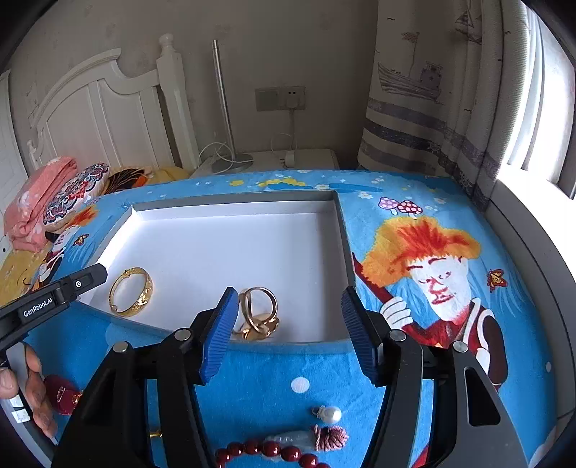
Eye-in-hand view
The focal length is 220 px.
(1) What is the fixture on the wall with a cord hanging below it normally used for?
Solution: It is normally used to supply electricity to plugged-in devices.
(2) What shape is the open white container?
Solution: It is rectangular.
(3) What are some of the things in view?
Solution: A white tray, rings or bangles, a beaded strand, a patterned bedspread, a headboard, a curtain and a wall outlet.
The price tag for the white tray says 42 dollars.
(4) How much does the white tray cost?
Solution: 42 dollars
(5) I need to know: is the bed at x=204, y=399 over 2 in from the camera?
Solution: Yes
